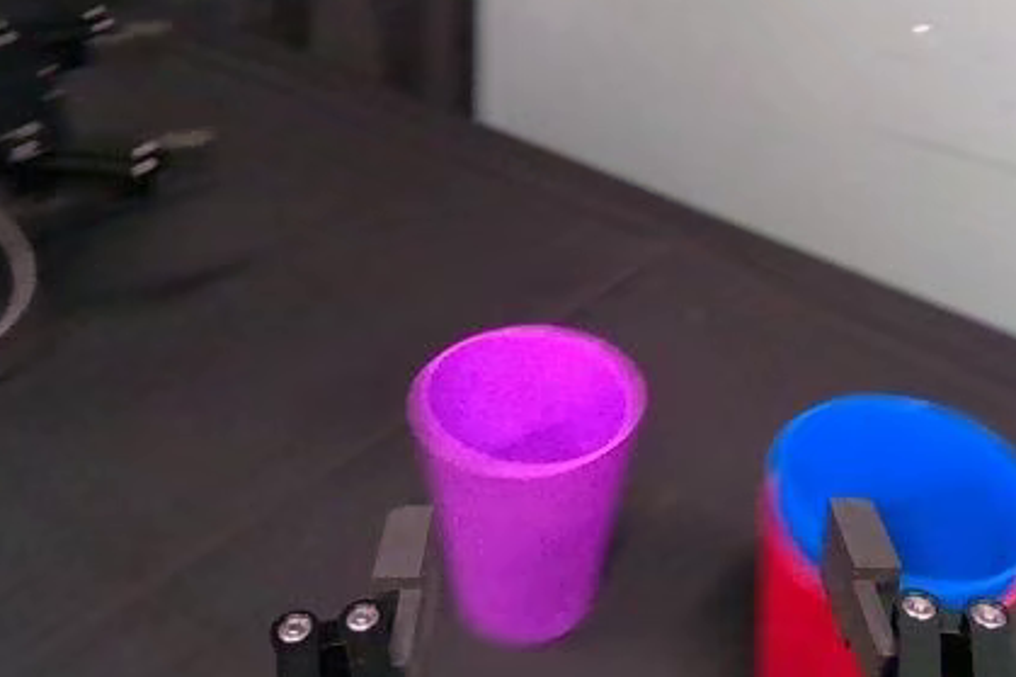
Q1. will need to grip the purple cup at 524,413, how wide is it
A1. Approx. 2.2 inches

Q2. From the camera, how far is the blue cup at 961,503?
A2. Approx. 10.0 inches

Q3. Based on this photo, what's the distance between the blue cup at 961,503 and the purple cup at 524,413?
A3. Approx. 5.2 inches

